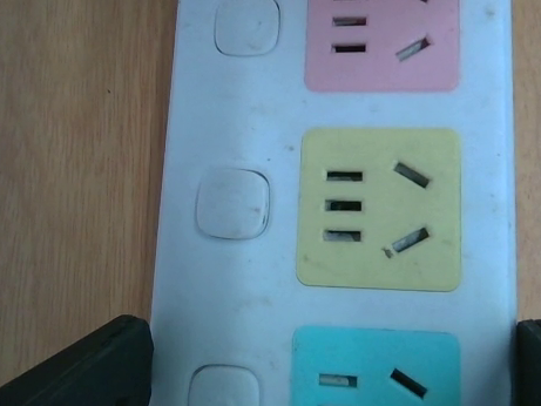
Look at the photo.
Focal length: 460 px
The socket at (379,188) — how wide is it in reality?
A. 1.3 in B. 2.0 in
A
